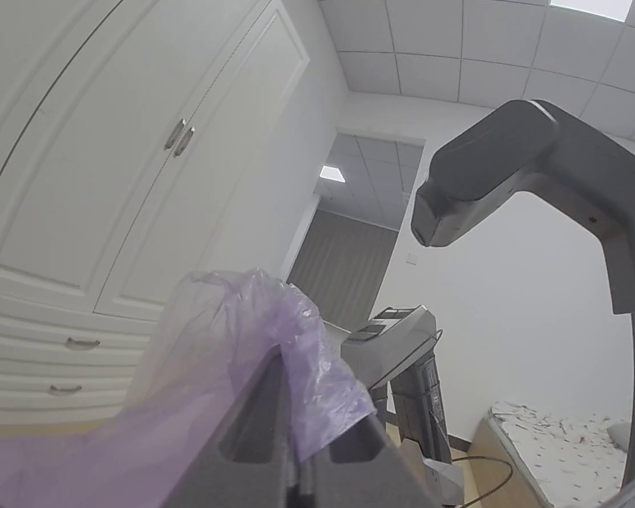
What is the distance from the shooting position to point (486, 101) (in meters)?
2.35

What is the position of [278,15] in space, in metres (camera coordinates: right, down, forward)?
(-0.150, -0.961, 0.948)

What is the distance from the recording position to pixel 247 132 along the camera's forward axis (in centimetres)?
107.8

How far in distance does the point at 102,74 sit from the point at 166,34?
0.23 metres

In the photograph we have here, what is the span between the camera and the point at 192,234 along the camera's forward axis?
102.0 cm

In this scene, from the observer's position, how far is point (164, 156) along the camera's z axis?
0.79 metres

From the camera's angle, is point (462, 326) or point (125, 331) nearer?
point (125, 331)

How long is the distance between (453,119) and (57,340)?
3182 mm

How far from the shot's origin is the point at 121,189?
27.82 inches

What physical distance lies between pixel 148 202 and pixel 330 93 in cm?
242.0

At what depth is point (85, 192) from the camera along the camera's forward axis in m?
0.61

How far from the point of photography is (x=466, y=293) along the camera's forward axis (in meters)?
2.24

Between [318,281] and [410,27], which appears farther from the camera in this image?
[318,281]

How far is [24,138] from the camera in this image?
0.43m

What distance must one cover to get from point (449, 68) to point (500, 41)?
542mm

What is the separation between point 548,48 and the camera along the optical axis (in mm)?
1510

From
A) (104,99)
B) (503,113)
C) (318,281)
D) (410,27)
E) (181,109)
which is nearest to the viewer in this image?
(503,113)

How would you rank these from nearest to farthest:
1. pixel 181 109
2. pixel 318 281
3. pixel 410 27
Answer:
pixel 181 109
pixel 410 27
pixel 318 281

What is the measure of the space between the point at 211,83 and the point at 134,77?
28.7cm

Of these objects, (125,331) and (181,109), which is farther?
(125,331)

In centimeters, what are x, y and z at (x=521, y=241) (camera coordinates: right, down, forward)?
(165.0, -4.6, 215.6)

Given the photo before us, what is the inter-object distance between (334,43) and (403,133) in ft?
3.67

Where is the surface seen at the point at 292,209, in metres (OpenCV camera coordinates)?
(-0.229, -0.411, 2.746)
